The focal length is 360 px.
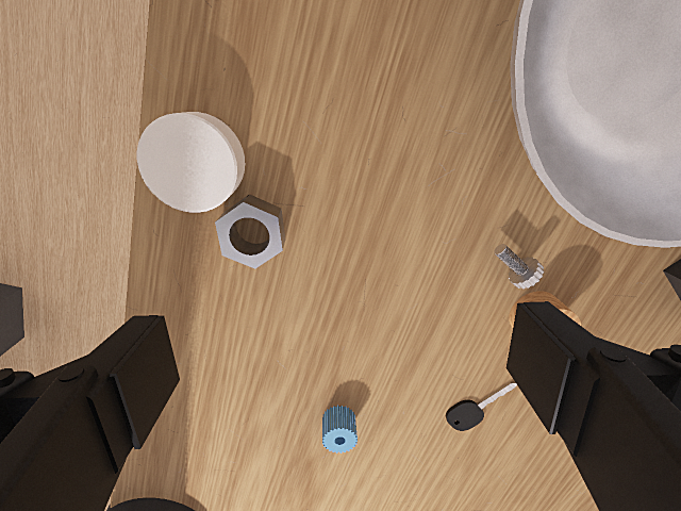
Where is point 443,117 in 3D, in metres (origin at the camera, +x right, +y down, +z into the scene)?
(0.052, -0.070, 0.185)

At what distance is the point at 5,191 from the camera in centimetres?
102.1

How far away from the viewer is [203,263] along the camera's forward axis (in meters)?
0.21

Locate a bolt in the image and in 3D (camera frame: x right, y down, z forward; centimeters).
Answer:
(520, 268), at (10.3, 0.8, 20.7)

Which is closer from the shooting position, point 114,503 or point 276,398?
point 276,398

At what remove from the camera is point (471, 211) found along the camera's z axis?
0.675ft

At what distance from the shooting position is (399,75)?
176 millimetres

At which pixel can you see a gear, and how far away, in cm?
(339, 429), 24.2 cm

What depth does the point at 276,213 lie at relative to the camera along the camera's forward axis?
7.43 inches

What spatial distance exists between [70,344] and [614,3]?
5.077 ft

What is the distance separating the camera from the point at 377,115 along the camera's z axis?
183 mm

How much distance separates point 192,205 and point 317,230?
67 millimetres

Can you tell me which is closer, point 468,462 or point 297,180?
point 297,180

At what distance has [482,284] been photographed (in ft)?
0.74

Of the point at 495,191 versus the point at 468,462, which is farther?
the point at 468,462

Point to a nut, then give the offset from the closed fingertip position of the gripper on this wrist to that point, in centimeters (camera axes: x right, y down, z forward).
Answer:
(244, 247), offset (-5.3, -3.0, 9.1)

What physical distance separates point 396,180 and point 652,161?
12.9 cm

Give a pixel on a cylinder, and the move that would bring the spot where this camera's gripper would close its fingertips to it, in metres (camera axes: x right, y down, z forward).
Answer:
(190, 161), offset (-0.070, -0.070, 0.061)

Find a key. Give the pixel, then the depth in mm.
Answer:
(472, 410), 263 mm

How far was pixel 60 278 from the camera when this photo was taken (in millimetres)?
1133

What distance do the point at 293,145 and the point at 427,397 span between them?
19.5 cm

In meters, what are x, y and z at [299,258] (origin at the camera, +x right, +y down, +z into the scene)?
(-0.024, 0.002, 0.213)
